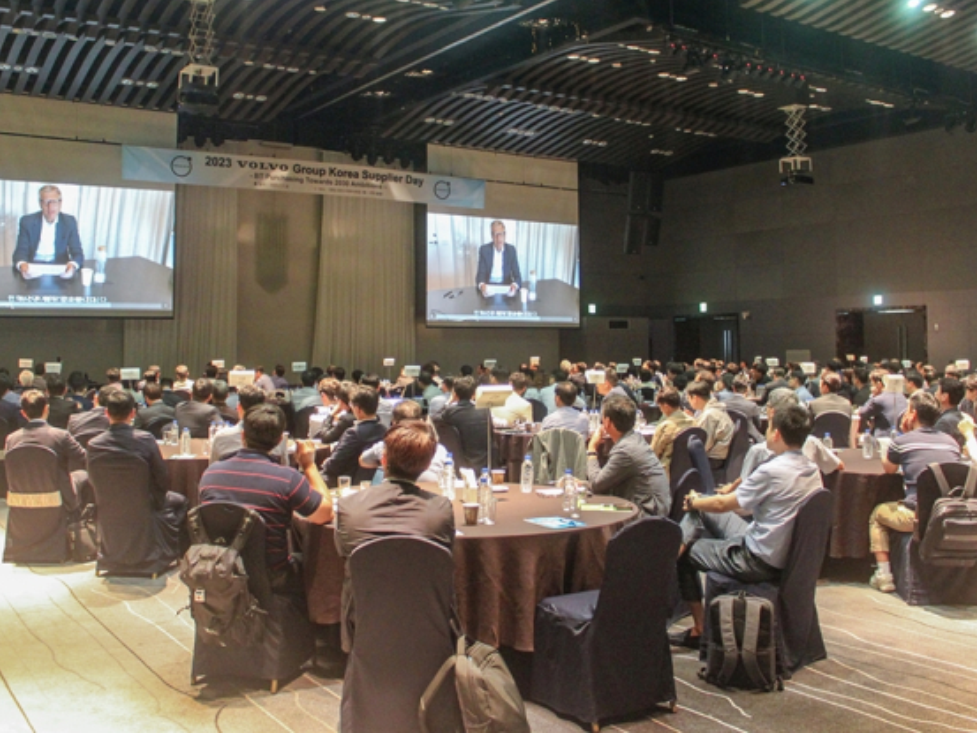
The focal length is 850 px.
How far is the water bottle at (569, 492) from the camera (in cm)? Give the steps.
Edges: (570, 469), (570, 515)
True size ~ 23.0 cm
Size in pixels = 515 - 469 = 46 px
Depth = focal length * true size / size in pixels = 850 * 23.0 / 46 = 425.0 cm
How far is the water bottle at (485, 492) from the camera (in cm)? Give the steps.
Edges: (486, 467), (486, 524)
True size ~ 27.3 cm
Size in pixels = 524 - 467 = 57 px
Depth = focal length * true size / size in pixels = 850 * 27.3 / 57 = 407.1 cm
